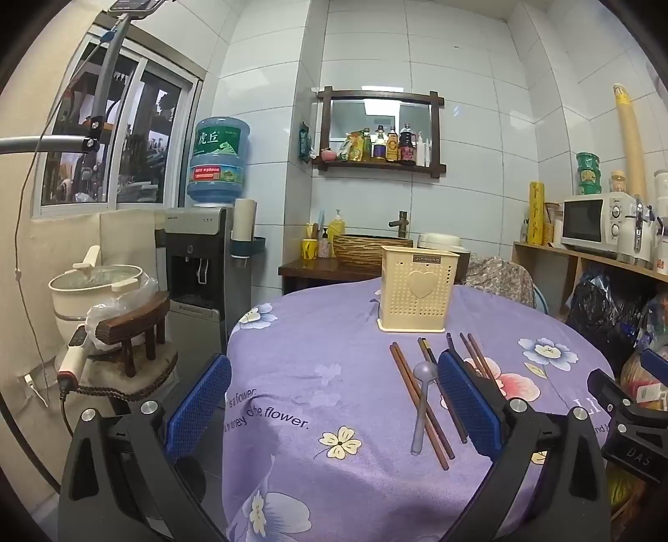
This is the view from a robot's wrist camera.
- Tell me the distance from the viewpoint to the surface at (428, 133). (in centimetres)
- Around 128.1 centimetres.
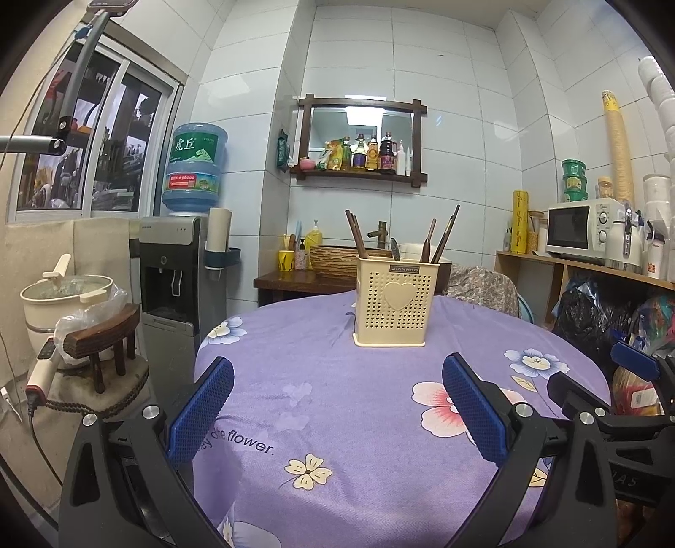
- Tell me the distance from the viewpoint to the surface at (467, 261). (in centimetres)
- Around 141.3 centimetres.
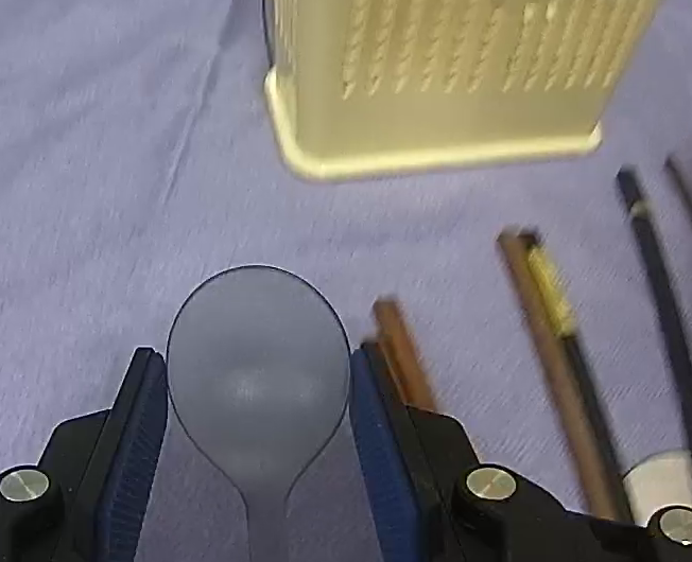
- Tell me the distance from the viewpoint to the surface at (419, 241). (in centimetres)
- Around 21.3 centimetres.
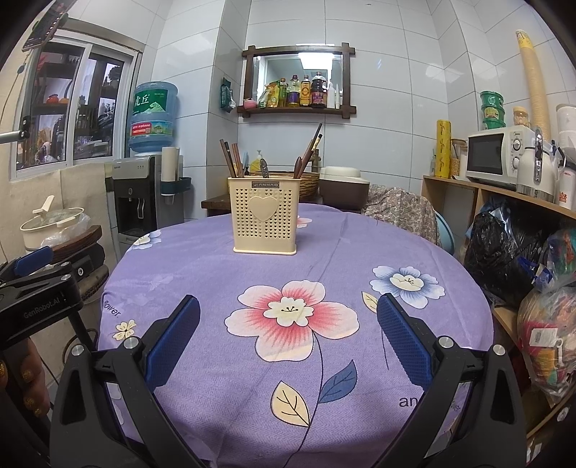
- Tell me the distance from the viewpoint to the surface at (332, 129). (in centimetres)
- Around 129.1 centimetres.
